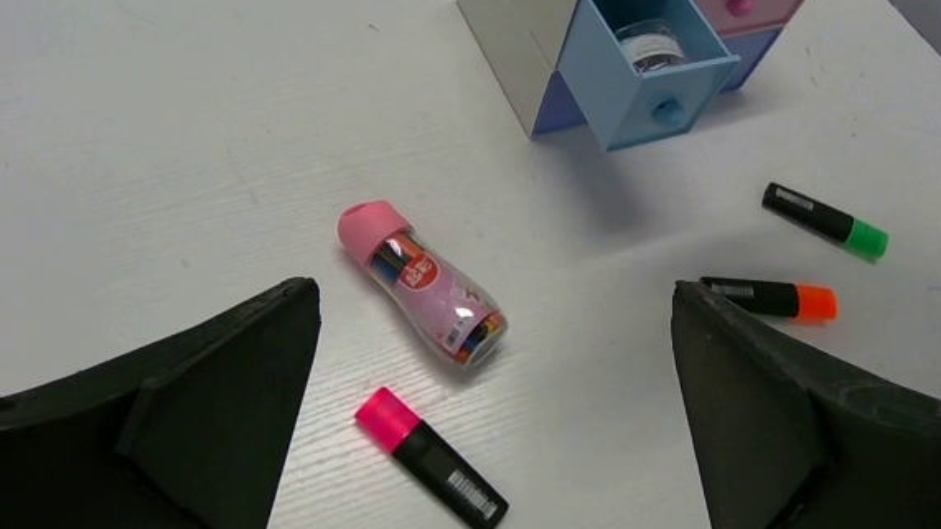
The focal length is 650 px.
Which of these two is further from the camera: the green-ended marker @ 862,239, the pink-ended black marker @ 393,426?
Out of the green-ended marker @ 862,239 and the pink-ended black marker @ 393,426, the one further from the camera is the green-ended marker.
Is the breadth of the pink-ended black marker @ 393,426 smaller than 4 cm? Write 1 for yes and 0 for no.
1
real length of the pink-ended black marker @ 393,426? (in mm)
The longest measurement of the pink-ended black marker @ 393,426 is around 103 mm.
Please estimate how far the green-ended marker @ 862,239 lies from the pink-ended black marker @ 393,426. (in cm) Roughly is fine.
The green-ended marker @ 862,239 and the pink-ended black marker @ 393,426 are 40 cm apart.
